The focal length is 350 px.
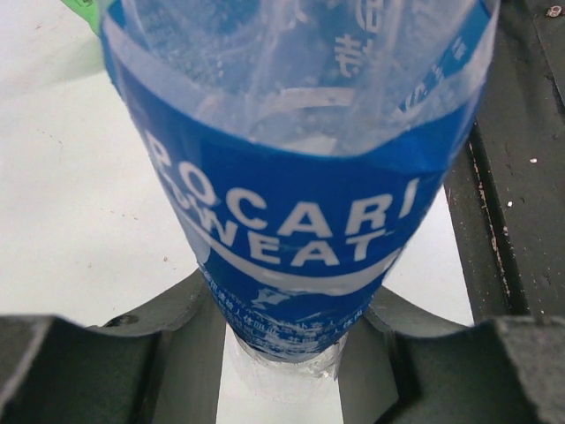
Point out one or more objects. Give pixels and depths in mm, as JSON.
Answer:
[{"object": "labelled bottle", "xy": [291, 221], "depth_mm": 51}]

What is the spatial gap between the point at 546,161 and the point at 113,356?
0.991 feet

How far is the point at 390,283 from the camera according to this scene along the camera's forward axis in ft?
0.856

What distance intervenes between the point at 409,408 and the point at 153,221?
0.313 meters

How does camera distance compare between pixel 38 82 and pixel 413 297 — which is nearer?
pixel 413 297

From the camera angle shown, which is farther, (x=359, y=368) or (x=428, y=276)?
(x=428, y=276)

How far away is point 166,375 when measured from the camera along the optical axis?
6.5 cm

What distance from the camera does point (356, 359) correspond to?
0.307ft

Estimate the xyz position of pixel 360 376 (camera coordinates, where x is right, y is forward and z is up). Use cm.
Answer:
(1.9, 8.9, -4.2)

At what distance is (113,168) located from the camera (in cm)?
36.8

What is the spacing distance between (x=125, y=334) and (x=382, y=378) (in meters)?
0.050

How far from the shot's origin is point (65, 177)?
1.256ft

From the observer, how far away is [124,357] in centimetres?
4.8

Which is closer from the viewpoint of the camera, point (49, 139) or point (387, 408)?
point (387, 408)

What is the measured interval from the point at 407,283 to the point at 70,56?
1.586 feet

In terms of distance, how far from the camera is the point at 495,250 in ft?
0.812

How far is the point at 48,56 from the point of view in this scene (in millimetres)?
452

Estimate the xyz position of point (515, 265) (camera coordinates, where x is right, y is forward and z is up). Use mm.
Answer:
(161, 240, -36)
